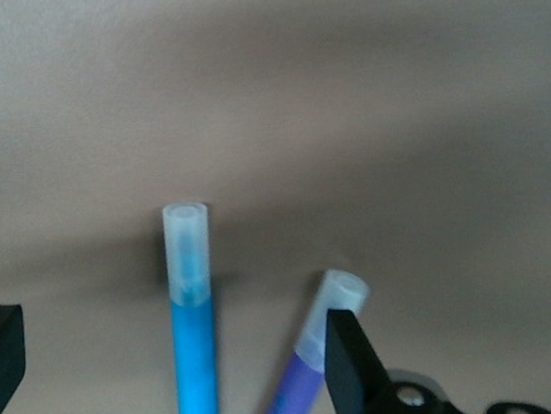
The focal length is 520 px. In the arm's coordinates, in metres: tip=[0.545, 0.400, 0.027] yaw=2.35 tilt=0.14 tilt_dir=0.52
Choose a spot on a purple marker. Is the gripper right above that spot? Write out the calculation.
Purple marker: at (307, 385)
Going straight down, the gripper lands at: (185, 283)
Error right in the picture: about 0.046 m
Error up in the picture: about -0.045 m
Picture right, in the arm's axes = (cos(yaw), sin(yaw)) = (cos(2.35), sin(2.35)) = (-0.703, 0.711)
Picture up, in the arm's axes = (-sin(yaw), cos(yaw)) = (-0.711, -0.703)
Move = error right * picture right + error up * picture up = 0.046 * (-0.703, 0.711) + (-0.045) * (-0.711, -0.703) = (0.000, 0.064) m
Goal = tip + move = (0.545, 0.400) + (0.000, 0.064) = (0.545, 0.464) m
Distance to move = sqrt(0.000^2 + 0.064^2) = 0.064 m
Lined up (within 0.02 m)? 0.064 >= 0.02, so no
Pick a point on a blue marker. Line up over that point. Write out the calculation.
Blue marker: at (192, 342)
Going straight down, the gripper lands at: (185, 283)
Error right in the picture: about 0.002 m
Error up in the picture: about -0.025 m
Picture right, in the arm's axes = (cos(yaw), sin(yaw)) = (cos(2.35), sin(2.35)) = (-0.703, 0.711)
Picture up, in the arm's axes = (-sin(yaw), cos(yaw)) = (-0.711, -0.703)
Move = error right * picture right + error up * picture up = 0.002 * (-0.703, 0.711) + (-0.025) * (-0.711, -0.703) = (0.016, 0.019) m
Goal = tip + move = (0.545, 0.400) + (0.016, 0.019) = (0.561, 0.419) m
Distance to move = sqrt(0.016^2 + 0.019^2) = 0.025 m
Already lined up (within 0.02 m)? 0.025 >= 0.02, so no
